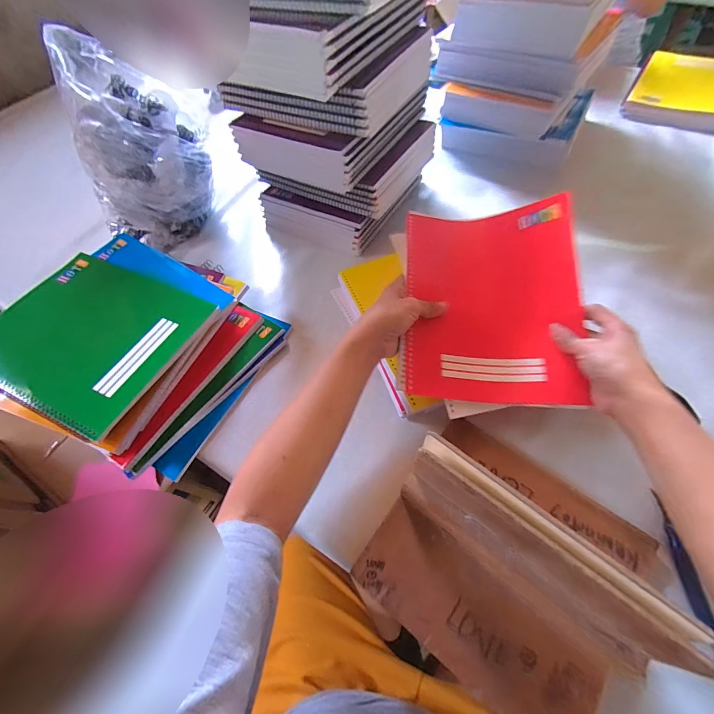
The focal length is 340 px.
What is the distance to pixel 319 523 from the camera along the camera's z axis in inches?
14.69

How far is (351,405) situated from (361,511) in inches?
5.16

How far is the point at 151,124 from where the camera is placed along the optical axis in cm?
50.2

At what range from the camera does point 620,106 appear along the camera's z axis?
2.346 feet

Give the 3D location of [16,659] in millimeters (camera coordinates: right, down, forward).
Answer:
(-740, 658, 746)

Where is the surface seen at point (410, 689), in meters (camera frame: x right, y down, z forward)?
(0.065, 0.403, 0.414)

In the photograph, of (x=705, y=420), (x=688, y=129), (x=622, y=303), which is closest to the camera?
(x=705, y=420)

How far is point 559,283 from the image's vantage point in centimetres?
38.4

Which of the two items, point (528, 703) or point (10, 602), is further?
point (10, 602)

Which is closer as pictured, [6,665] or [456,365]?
[456,365]

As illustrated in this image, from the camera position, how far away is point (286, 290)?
0.541 m

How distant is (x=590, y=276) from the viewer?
52.0 centimetres

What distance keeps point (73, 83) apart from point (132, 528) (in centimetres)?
96.6

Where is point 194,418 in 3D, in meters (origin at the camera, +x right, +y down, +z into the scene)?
(-0.204, 0.076, 0.429)

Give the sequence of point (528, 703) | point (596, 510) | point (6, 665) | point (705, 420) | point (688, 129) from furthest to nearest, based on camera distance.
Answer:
point (6, 665)
point (688, 129)
point (705, 420)
point (596, 510)
point (528, 703)

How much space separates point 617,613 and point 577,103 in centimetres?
80.3

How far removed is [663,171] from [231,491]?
0.882 metres

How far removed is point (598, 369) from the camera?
1.049 ft

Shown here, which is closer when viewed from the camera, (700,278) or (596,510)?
(596,510)

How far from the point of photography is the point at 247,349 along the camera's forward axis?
477 millimetres

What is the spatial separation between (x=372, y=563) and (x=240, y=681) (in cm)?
15.7

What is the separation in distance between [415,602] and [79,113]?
69.3 centimetres

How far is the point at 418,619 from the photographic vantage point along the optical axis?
30.1 centimetres
